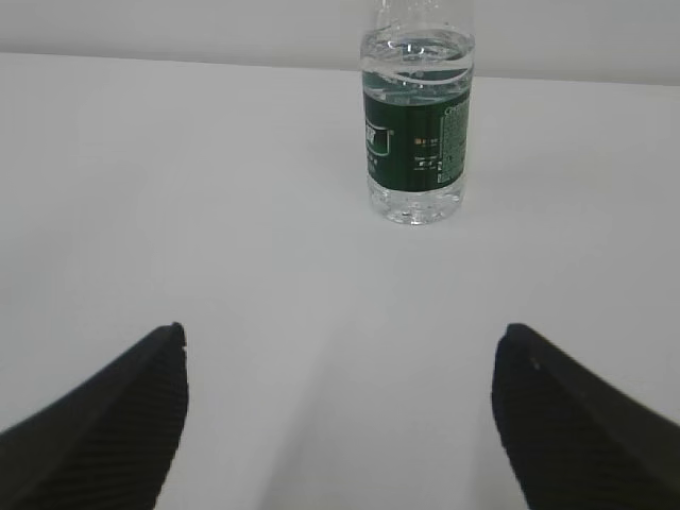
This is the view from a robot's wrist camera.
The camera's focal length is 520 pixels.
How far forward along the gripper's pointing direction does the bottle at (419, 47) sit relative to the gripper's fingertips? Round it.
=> 0.17 meters
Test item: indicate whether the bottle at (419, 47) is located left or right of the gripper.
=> Right
